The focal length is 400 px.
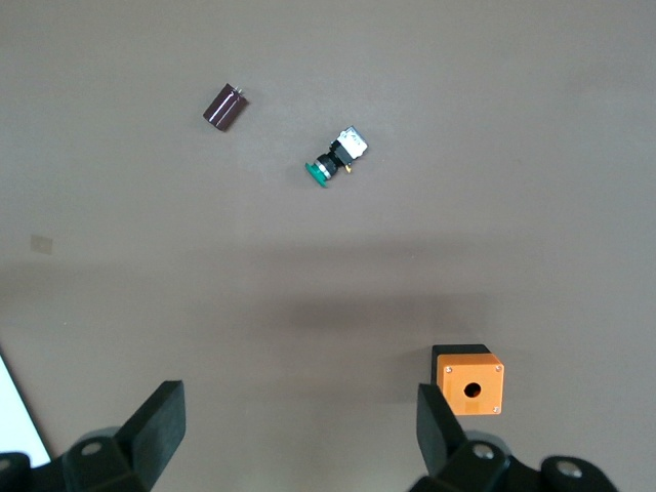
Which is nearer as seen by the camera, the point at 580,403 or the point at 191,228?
the point at 191,228

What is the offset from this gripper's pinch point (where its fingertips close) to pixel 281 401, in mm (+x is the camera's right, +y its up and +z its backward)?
(-62, -167, -419)

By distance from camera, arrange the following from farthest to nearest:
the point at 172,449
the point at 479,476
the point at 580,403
the point at 580,403, the point at 172,449, the point at 479,476

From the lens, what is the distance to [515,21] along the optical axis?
48.4 cm

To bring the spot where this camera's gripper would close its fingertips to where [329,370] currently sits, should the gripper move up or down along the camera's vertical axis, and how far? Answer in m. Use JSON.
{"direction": "down", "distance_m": 0.118}

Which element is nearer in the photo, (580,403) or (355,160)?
(355,160)

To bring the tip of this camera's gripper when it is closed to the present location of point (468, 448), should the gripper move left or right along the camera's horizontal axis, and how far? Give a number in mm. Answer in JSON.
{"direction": "right", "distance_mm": 48}

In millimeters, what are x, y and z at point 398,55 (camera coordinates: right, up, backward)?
(84, 239, -492)

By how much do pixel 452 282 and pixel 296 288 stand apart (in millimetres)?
215

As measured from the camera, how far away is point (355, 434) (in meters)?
0.592

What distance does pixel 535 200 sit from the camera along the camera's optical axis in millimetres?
525

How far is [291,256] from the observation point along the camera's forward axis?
0.542 metres

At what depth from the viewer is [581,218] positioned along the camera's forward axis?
52.8 centimetres

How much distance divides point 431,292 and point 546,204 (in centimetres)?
19.3

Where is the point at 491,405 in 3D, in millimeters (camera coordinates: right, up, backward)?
(211, -207, -517)

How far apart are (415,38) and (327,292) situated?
1.134 ft

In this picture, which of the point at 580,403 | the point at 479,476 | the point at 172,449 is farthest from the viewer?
the point at 580,403

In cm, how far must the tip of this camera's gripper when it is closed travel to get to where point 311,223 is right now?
38.1

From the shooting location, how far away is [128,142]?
516 millimetres

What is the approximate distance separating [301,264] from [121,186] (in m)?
0.263

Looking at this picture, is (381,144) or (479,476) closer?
(479,476)

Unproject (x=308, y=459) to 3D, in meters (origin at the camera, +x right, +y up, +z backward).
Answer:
(-0.034, -0.323, -0.601)

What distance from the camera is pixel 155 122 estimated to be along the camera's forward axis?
51.1cm

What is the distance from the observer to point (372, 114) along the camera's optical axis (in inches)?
19.92

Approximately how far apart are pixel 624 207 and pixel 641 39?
0.207m

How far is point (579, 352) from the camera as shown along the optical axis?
56.4cm

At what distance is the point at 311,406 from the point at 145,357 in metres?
0.252
